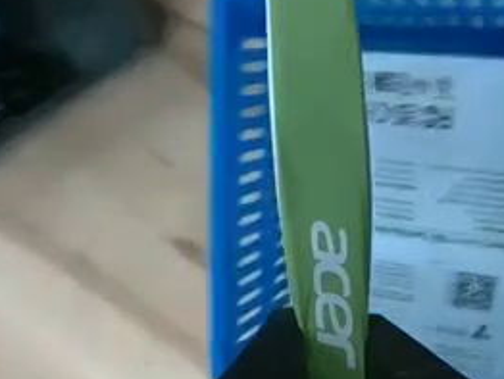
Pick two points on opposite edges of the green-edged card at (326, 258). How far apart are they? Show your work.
Physical span ≈ 1.3 cm
Endpoints: (285, 261), (369, 256)
Span in pixels = sqrt((369 - 285)^2 + (261 - 256)^2) = 84 px
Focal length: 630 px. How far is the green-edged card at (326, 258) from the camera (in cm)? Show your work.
Distance from the camera = focal length * physical span / span in pixels = 630 * 1.3 / 84 = 9.8 cm
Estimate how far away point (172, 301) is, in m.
0.277
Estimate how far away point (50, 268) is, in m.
0.296
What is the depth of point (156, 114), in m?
0.256
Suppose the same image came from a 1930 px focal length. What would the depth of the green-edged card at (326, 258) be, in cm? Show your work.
Distance from the camera = focal length * physical span / span in pixels = 1930 * 1.3 / 84 = 29.9 cm
